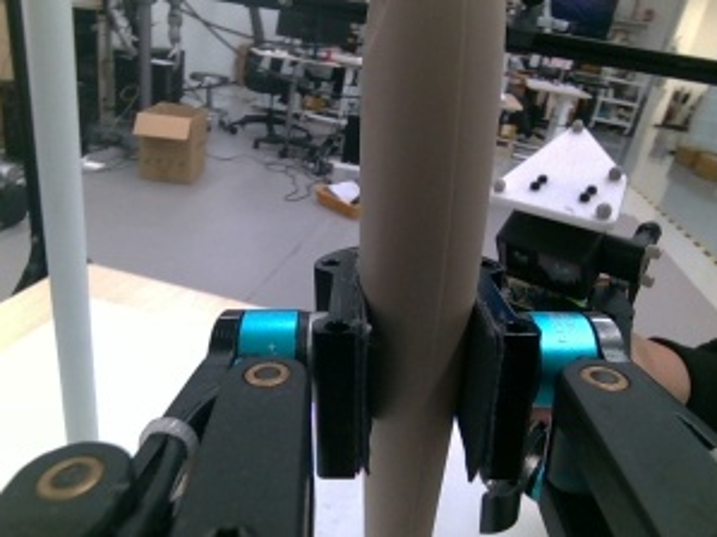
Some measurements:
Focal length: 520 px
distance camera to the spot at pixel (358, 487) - 41 cm
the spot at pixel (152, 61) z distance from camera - 340 cm
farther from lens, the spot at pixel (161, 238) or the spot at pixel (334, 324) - the spot at pixel (161, 238)
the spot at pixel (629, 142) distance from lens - 467 cm
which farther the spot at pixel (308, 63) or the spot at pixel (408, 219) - the spot at pixel (308, 63)
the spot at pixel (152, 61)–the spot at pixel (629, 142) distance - 400 cm
